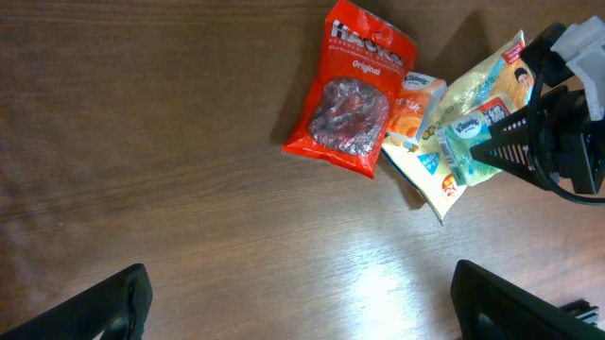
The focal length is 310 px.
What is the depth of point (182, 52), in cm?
29.6
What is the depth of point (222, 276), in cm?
34.4
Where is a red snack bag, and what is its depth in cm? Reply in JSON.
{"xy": [369, 51], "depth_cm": 31.4}
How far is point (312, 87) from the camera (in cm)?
32.5
